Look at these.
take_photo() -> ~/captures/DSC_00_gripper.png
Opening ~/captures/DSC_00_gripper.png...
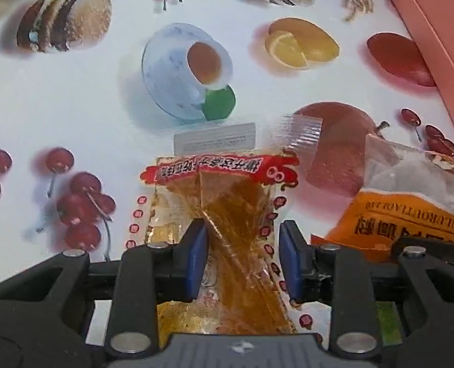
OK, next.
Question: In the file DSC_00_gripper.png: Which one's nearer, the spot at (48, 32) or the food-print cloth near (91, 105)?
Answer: It looks like the food-print cloth near (91, 105) is nearer.

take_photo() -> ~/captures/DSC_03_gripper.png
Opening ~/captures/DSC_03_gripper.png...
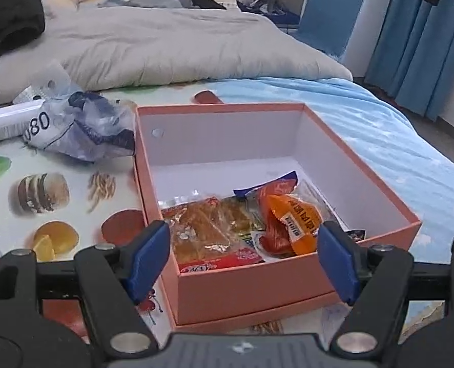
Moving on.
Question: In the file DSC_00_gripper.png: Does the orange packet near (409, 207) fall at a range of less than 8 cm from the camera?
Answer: nope

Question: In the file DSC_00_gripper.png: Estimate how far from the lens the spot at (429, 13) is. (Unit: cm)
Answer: Depth: 32.4 cm.

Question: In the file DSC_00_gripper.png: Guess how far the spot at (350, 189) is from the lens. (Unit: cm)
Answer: Roughly 23.3 cm.

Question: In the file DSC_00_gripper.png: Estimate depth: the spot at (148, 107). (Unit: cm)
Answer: It's about 24.5 cm away.

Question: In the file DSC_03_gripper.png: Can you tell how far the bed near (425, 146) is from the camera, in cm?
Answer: It's roughly 87.2 cm from the lens.

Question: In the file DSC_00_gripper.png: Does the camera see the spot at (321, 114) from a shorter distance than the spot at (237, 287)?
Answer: nope

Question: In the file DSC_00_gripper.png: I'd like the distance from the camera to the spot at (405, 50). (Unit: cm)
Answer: Looks like 34.1 cm.

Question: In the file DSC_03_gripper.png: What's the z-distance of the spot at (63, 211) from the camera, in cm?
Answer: Roughly 53.6 cm.

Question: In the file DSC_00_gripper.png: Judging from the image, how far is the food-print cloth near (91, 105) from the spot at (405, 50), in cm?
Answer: I get 30.1 cm.

